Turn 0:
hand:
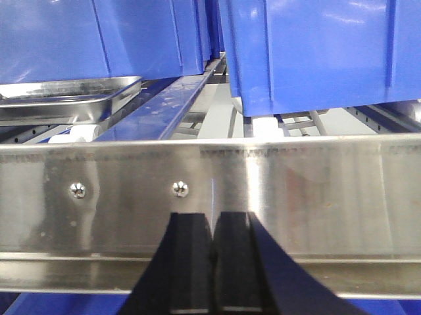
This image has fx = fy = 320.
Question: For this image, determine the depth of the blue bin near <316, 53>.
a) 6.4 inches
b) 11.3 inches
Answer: b) 11.3 inches

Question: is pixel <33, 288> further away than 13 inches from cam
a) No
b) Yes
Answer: a) No

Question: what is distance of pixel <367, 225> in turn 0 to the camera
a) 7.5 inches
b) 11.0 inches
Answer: a) 7.5 inches

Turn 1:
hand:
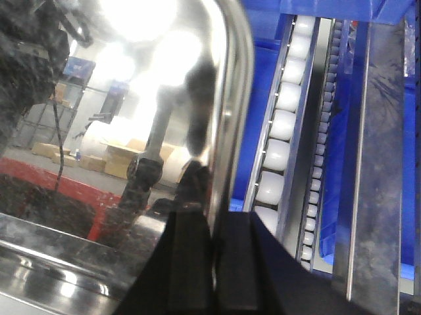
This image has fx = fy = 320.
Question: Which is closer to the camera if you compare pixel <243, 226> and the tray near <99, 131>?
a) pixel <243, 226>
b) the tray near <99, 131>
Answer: a) pixel <243, 226>

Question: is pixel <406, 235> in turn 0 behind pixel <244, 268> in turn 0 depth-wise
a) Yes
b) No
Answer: a) Yes

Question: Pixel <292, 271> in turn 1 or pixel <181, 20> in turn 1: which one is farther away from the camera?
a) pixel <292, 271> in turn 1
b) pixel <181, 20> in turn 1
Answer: b) pixel <181, 20> in turn 1

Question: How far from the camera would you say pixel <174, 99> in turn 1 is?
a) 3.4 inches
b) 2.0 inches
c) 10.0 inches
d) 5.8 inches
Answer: d) 5.8 inches

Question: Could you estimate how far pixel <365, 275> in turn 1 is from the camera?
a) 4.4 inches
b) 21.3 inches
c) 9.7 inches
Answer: c) 9.7 inches

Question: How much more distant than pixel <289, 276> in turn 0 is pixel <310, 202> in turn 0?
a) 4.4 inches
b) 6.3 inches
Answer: a) 4.4 inches

